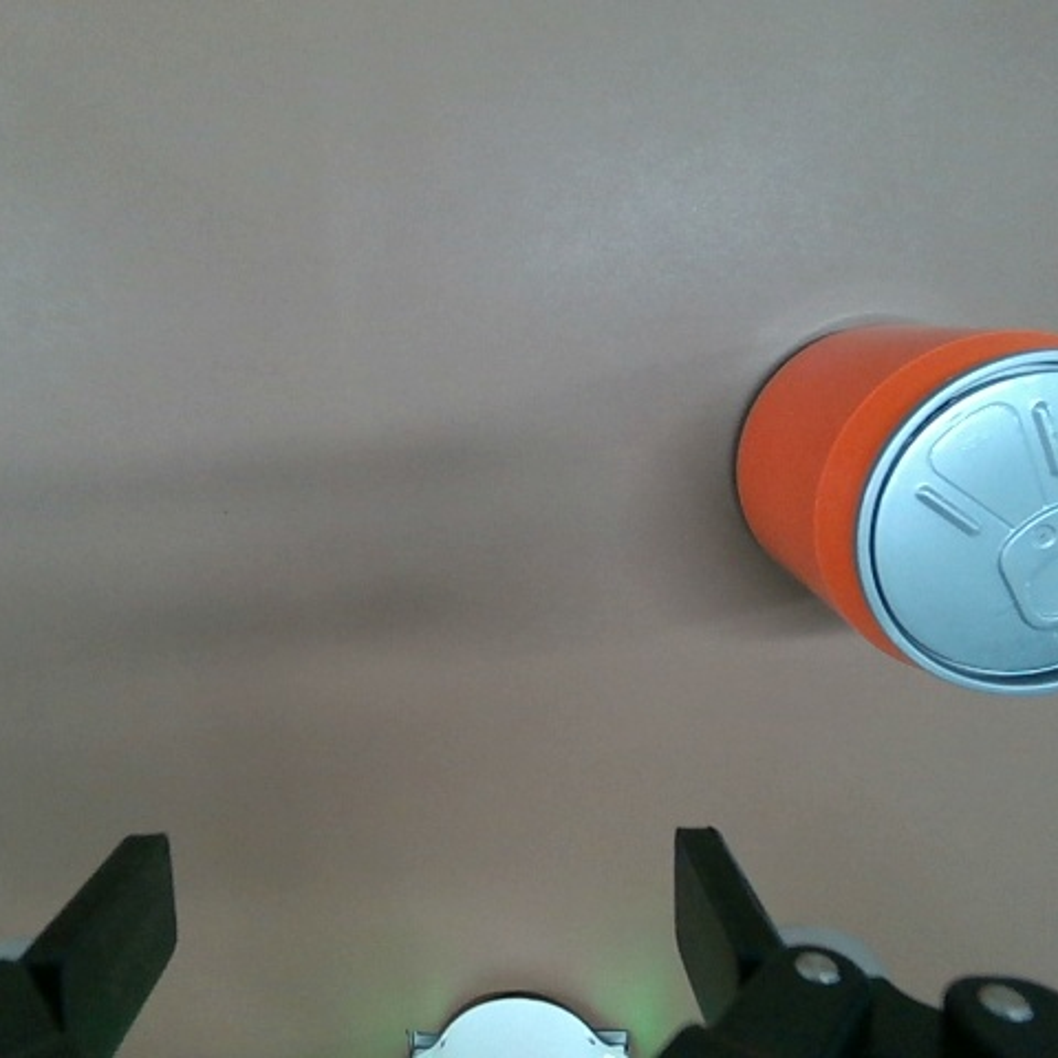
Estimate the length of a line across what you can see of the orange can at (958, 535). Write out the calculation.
True size ≈ 17.3 cm
Edge pixels: (958, 329), (958, 682)
Size in the image = 682 − 329 = 353 px
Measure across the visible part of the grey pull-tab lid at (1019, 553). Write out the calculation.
True size ≈ 16.1 cm
Edge pixels: (1019, 355), (1019, 691)
Size in the image = 691 − 355 = 336 px
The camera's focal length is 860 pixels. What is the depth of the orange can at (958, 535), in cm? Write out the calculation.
Distance = focal length × true size / size in the image = 860 × 17.3 / 353 = 42.1 cm
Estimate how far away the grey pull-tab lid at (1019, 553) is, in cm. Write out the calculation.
Distance = focal length × true size / size in the image = 860 × 16.1 / 336 = 41.2 cm
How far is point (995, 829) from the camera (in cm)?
64.8
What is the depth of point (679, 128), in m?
0.543
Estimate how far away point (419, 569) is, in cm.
62.6
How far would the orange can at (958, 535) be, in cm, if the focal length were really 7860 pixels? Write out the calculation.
Distance = focal length × true size / size in the image = 7860 × 17.3 / 353 = 385.2 cm
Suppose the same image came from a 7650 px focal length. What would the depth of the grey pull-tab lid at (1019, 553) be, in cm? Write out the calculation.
Distance = focal length × true size / size in the image = 7650 × 16.1 / 336 = 366.6 cm
